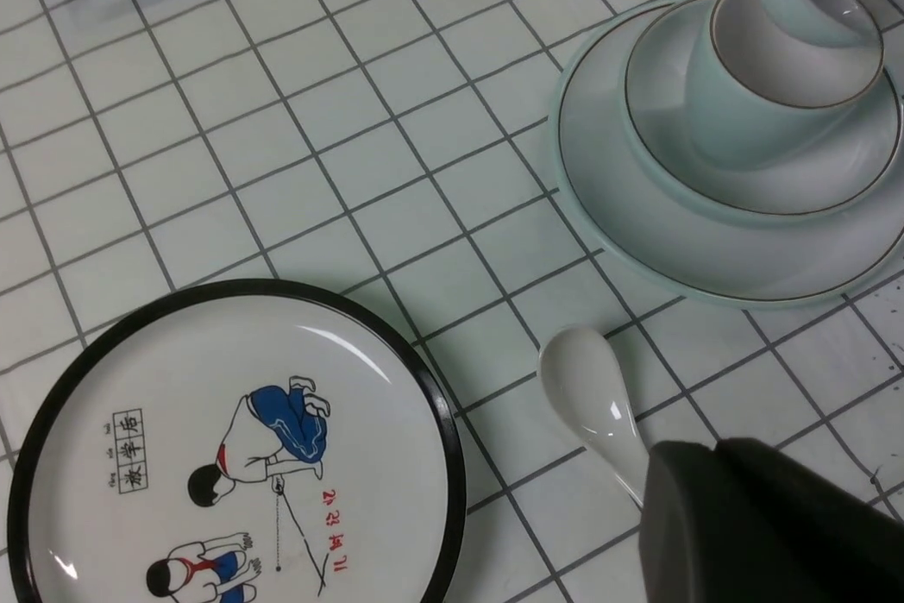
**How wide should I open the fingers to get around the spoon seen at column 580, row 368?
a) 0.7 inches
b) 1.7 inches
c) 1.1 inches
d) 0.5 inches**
c

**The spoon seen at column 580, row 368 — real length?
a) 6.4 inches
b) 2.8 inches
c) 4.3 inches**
b

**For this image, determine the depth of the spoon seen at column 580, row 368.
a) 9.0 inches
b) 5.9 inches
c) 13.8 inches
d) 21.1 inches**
c

